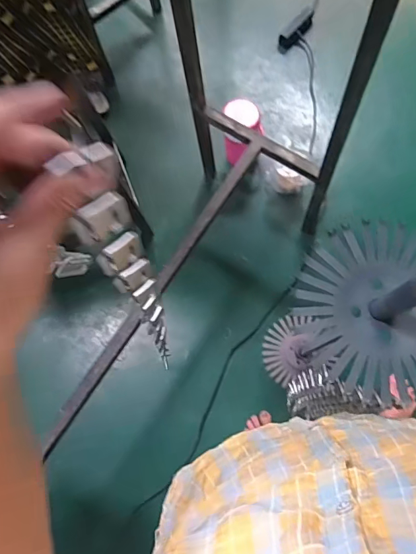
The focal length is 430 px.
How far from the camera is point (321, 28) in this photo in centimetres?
150.9

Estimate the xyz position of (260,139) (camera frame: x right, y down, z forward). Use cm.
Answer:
(13.3, -34.3, 106.2)

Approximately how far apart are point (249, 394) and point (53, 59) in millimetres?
935

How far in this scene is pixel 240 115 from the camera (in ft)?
3.98

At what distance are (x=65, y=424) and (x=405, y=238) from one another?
0.79 m

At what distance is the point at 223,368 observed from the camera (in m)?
1.26

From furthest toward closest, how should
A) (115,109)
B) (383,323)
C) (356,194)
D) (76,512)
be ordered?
1. (115,109)
2. (356,194)
3. (76,512)
4. (383,323)

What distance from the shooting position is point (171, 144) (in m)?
1.66

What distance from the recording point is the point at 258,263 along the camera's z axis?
1.44 meters

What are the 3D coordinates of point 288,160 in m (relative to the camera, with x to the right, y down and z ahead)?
(0.199, -0.285, 1.031)

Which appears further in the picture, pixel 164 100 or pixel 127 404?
pixel 164 100

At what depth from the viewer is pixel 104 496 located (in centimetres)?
119.9

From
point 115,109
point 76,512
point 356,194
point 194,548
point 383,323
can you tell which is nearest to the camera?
point 194,548

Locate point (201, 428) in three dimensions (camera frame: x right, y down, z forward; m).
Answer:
(-0.017, 0.437, 1.250)

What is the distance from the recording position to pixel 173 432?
125.2cm

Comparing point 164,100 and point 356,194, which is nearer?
point 356,194

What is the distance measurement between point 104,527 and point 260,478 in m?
1.03

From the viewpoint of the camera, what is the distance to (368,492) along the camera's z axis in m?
0.25

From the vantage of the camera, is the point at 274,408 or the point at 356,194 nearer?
the point at 274,408

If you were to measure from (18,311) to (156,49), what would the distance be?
1550 millimetres

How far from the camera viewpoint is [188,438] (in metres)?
1.25

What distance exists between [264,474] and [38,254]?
0.26m

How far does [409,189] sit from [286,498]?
127.4 centimetres
